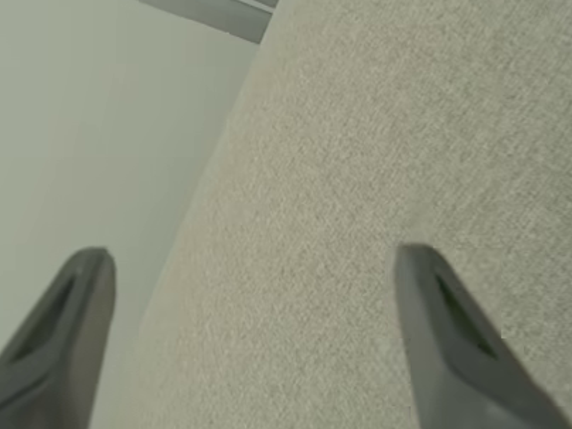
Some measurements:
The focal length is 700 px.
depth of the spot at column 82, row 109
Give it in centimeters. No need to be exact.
79 cm.
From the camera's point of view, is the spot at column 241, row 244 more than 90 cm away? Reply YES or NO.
NO.
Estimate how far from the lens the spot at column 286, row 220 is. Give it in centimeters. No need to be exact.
33 cm.
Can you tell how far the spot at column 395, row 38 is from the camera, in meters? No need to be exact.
0.28 m.
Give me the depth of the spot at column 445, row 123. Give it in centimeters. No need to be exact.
24 cm.
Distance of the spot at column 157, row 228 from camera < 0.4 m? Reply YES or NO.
NO.
